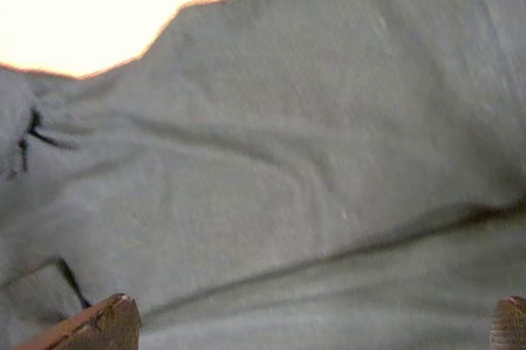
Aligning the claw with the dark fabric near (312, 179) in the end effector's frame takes 0.1 inches to the left and 1.5 inches down.
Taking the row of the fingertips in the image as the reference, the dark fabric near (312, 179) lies above it.
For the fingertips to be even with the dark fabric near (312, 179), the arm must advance 6.3 inches.
